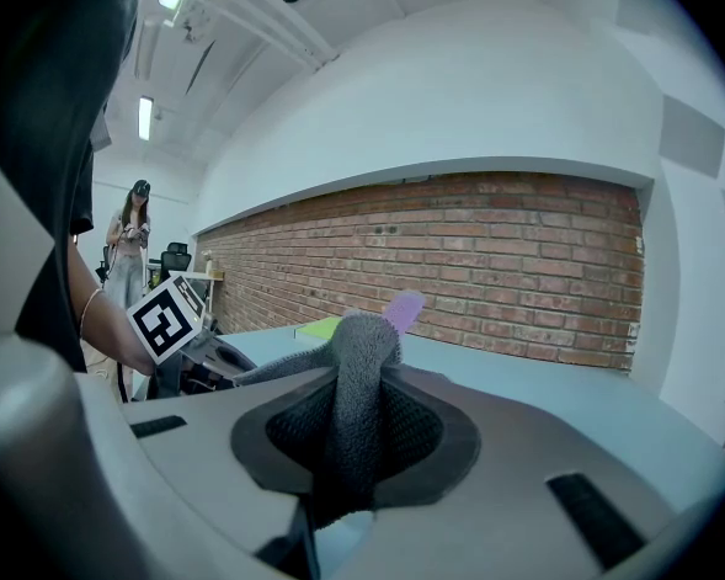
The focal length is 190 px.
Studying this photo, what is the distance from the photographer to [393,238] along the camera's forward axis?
809mm

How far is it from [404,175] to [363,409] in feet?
2.791

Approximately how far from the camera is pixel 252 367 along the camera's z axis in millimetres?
237

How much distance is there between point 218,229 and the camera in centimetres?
228.5

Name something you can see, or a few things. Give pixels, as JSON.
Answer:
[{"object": "person", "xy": [132, 235]}]

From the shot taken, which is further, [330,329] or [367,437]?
[330,329]

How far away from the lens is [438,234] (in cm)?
69.9

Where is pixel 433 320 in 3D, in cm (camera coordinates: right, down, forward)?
(28.4, 12.4, 70.8)

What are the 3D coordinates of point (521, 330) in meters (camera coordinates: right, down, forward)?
(0.559, 0.151, 0.534)

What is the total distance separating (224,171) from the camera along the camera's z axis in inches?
79.32

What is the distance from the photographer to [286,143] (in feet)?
3.662

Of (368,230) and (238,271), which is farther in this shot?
(238,271)

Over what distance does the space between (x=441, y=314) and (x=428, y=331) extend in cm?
8.6

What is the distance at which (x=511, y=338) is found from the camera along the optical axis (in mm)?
551

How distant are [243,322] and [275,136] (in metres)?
1.774

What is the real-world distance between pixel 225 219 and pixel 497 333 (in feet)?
8.379

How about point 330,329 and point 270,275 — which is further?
point 270,275

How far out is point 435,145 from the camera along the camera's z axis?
0.565m
